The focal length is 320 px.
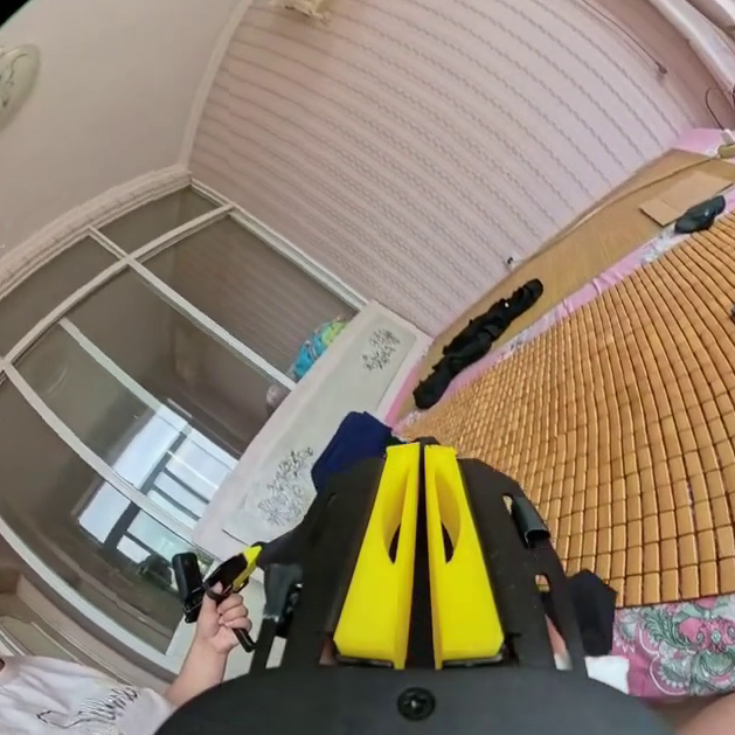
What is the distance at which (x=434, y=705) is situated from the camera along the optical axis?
31mm

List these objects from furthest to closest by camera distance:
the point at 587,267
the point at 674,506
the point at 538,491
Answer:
the point at 587,267, the point at 538,491, the point at 674,506

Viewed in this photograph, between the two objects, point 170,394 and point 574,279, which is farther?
point 170,394

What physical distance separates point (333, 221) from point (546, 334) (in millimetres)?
1696

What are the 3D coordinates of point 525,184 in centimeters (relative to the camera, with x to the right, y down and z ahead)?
(76.4, -99.8, 146.9)

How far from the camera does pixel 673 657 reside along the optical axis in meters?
0.14

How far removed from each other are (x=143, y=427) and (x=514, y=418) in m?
1.93

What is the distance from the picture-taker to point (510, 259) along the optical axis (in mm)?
1746

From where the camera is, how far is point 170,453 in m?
1.66

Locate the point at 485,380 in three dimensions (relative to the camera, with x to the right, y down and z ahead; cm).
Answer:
(39.6, 3.4, 105.5)

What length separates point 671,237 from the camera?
59.8cm

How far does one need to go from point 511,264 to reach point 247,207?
1.96 meters

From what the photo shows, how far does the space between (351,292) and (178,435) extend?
143.4 cm

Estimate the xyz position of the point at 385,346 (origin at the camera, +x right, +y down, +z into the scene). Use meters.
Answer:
(0.109, -0.135, 2.076)

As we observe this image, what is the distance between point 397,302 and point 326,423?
1.02 metres

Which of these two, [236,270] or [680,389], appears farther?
[236,270]

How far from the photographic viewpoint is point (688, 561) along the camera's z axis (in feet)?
0.66

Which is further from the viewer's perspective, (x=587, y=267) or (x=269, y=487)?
(x=269, y=487)

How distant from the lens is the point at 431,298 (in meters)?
2.12

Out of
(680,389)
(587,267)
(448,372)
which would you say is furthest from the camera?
(448,372)

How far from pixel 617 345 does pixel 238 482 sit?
1486mm

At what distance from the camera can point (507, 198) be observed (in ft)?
5.11

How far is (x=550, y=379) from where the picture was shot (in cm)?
71.9
